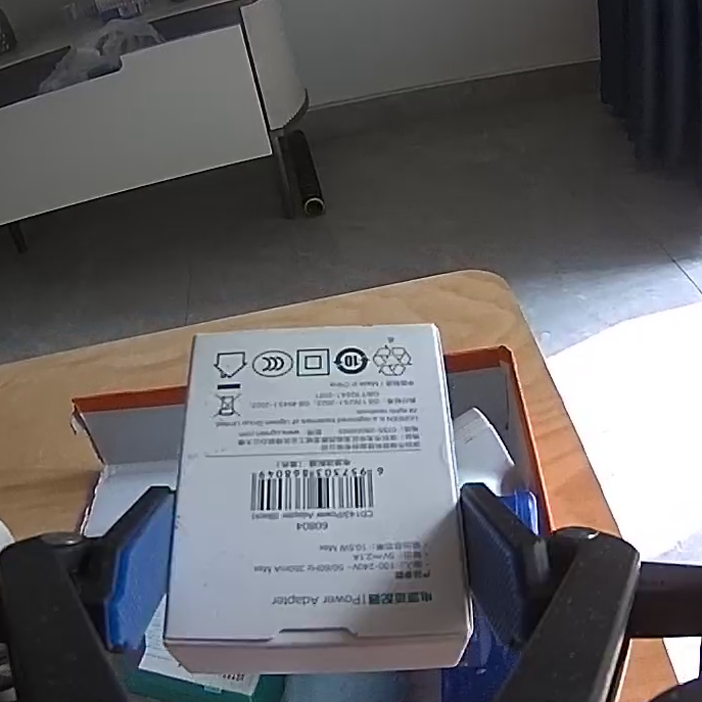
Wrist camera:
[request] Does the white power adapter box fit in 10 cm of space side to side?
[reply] yes
